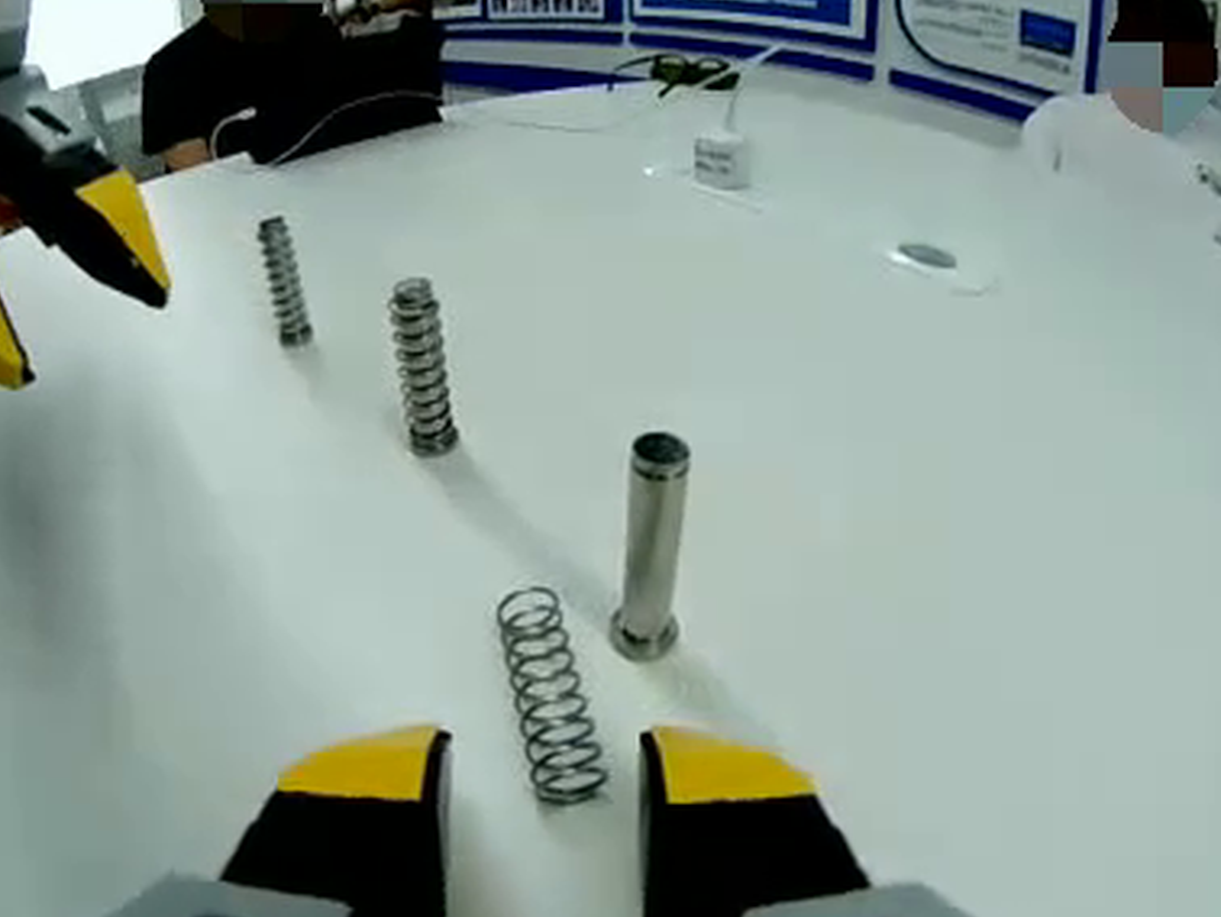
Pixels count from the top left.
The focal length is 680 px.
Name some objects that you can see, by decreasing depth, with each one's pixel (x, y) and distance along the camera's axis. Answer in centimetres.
1. metal spring: [285, 292], 28.0 cm
2. metal spring: [415, 308], 19.3 cm
3. metal pin: [644, 628], 15.1 cm
4. metal spring: [566, 763], 13.1 cm

